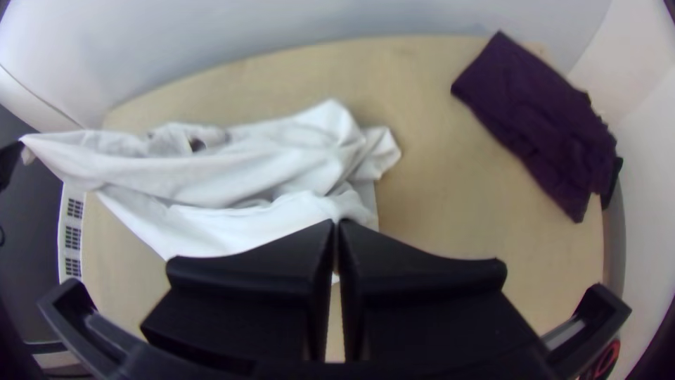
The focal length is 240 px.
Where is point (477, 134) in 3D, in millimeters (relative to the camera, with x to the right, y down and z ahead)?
(184, -35, 281)

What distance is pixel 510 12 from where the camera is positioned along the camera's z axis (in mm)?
327

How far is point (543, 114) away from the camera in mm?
232

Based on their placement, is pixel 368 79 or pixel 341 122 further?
pixel 368 79

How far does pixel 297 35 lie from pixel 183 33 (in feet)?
0.799

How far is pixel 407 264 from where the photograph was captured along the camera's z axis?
47 millimetres

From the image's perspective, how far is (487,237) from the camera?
237mm

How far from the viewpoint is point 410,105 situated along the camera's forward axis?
0.314m

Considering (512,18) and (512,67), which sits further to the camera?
(512,18)

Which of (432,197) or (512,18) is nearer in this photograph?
(432,197)

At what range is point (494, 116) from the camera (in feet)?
0.853

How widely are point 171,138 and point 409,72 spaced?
1.250 feet

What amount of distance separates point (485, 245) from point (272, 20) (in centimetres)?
48.7

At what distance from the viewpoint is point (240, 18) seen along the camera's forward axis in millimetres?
365

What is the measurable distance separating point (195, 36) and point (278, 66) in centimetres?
20.9

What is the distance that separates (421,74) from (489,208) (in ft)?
0.695

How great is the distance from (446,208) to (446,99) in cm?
15.2

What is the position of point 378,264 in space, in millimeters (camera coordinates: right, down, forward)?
(9, 22, 48)

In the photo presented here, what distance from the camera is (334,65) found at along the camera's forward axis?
0.362 meters

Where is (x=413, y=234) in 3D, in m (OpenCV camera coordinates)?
(0.085, 0.083, 0.257)

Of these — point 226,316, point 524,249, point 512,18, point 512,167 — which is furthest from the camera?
point 512,18

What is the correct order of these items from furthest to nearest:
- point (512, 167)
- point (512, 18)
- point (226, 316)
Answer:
point (512, 18) > point (512, 167) > point (226, 316)

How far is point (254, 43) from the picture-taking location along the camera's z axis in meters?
0.424
